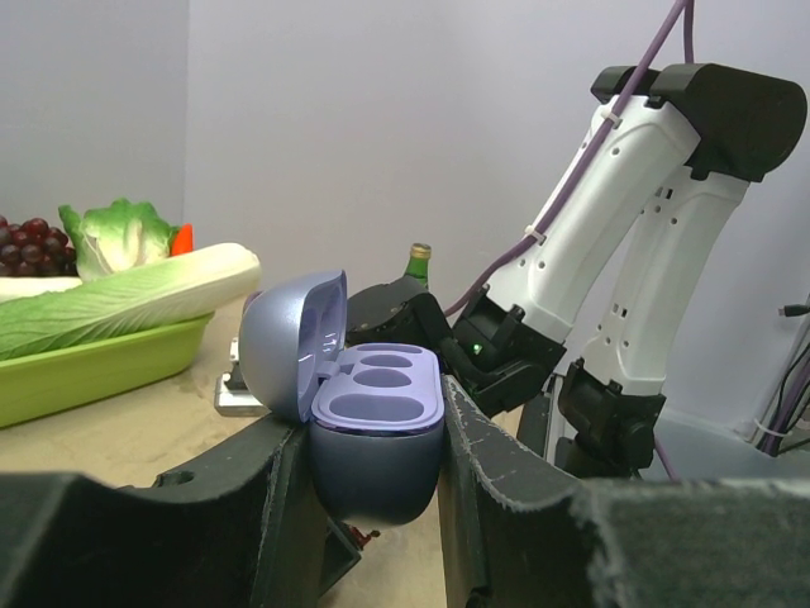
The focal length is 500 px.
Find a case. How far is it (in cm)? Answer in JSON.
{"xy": [370, 399], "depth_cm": 10.9}
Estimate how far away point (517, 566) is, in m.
0.05
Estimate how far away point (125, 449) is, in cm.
46.0
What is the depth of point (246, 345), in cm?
10.1
